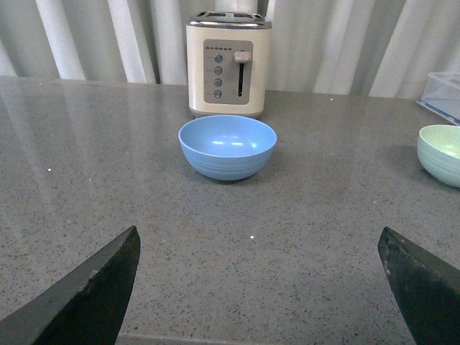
the blue bowl at pixel (228, 147)_width ... 4.6 inches.
d(the green bowl at pixel (442, 154), the blue bowl at pixel (228, 147)) ... 11.7 inches.
sensor-to-blue bowl at pixel (228, 147) distance ... 18.0 inches.
